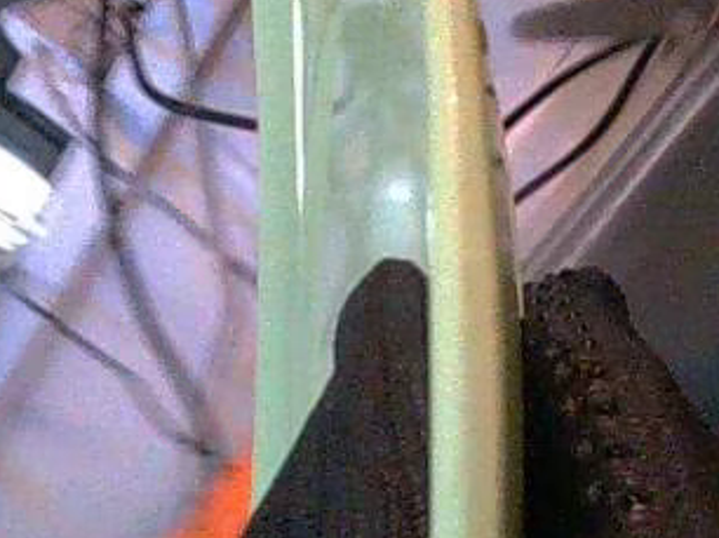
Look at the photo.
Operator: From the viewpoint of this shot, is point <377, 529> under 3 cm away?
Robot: No.
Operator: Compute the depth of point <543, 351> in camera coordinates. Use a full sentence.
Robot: The distance from the camera to point <543, 351> comes out to 7.6 cm.
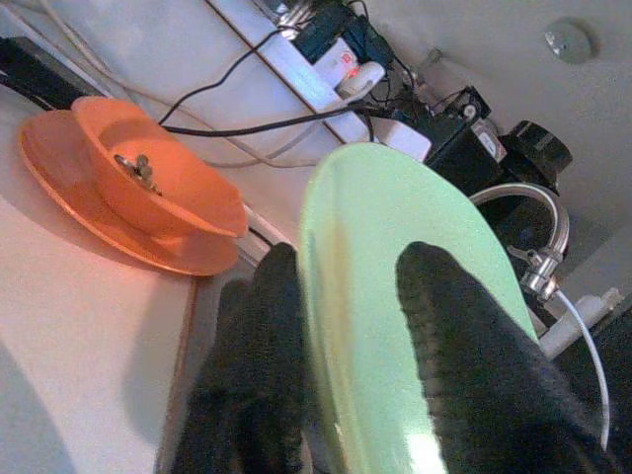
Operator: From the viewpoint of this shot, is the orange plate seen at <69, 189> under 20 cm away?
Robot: No.
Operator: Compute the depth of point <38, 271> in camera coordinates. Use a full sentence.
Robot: The distance from the camera to point <38, 271> comes out to 23.9 cm.
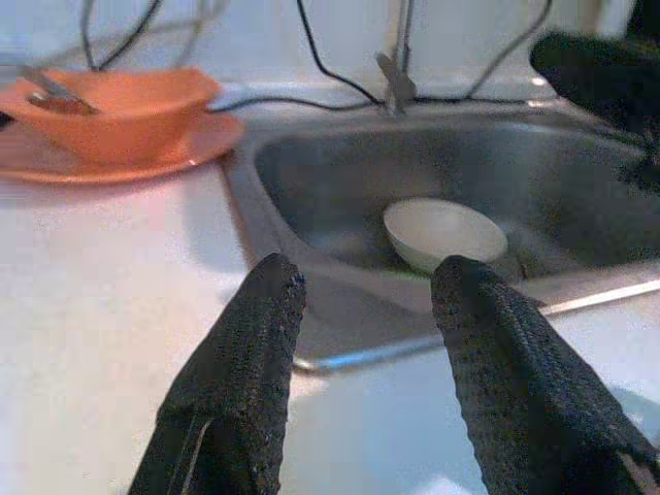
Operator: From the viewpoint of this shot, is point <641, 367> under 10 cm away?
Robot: No.
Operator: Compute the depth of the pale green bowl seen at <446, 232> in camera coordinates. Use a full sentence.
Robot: The distance from the camera to the pale green bowl seen at <446, 232> comes out to 57.8 cm.
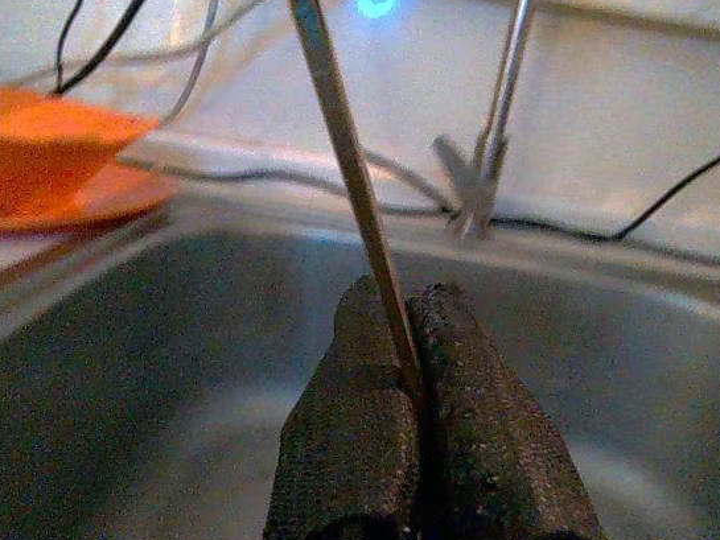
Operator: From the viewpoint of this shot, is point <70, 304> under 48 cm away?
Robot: Yes.
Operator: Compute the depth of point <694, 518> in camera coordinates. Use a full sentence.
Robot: The distance from the camera to point <694, 518> comes out to 39.4 cm.
